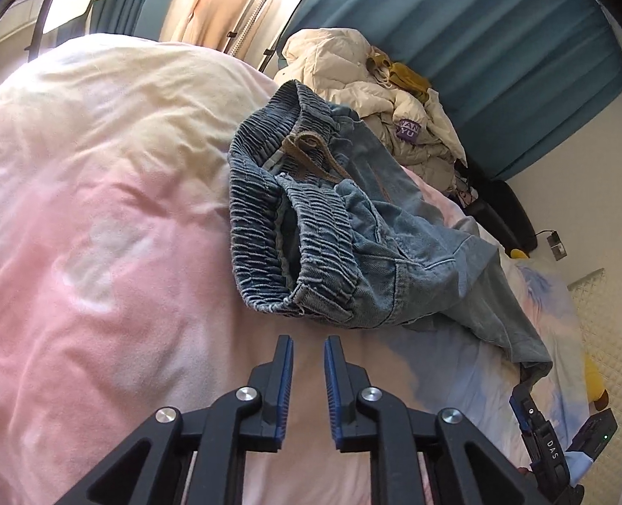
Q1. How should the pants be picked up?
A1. Grip a fold of the fabric firmly and lift slowly so it doesn't snag on the bedding.

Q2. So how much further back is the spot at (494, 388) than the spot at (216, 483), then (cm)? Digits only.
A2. 35.1

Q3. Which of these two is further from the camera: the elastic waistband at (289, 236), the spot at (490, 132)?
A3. spot at (490, 132)

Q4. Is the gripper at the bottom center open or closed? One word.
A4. Open

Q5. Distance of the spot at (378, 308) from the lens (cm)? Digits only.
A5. 17.5

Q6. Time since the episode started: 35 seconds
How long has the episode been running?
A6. 35 seconds

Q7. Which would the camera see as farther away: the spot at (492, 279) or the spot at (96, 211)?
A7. spot at (492, 279)

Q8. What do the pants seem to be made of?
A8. Blue denim

